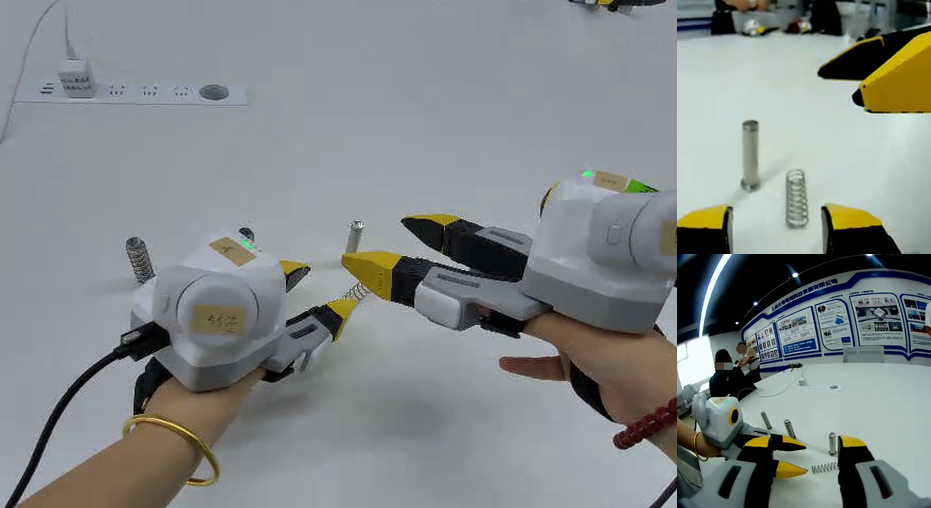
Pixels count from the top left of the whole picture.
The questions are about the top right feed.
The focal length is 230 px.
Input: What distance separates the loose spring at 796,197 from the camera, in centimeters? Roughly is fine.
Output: around 16 centimeters
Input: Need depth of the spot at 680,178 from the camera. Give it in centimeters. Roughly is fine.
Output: around 17 centimeters
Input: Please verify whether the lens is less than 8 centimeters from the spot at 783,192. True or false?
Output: false
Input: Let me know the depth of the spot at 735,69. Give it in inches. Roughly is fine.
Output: around 20 inches
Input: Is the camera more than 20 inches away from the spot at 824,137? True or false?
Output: false
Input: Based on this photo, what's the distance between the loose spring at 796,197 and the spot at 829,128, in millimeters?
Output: around 140 millimeters
